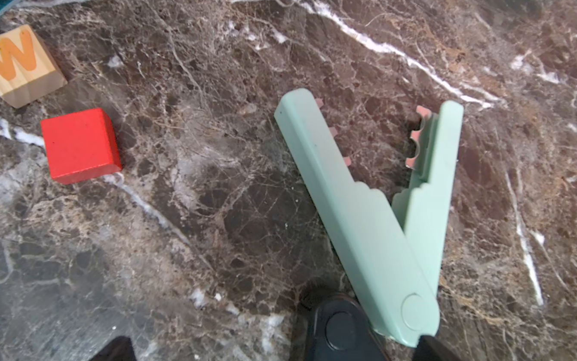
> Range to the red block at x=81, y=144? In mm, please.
~142 mm
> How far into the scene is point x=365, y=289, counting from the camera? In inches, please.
~6.1 in
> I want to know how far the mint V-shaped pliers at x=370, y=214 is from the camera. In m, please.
~0.158 m
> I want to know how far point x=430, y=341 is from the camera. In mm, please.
~89 mm
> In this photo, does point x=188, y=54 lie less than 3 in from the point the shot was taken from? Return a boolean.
False
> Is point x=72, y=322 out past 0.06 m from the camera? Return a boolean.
True
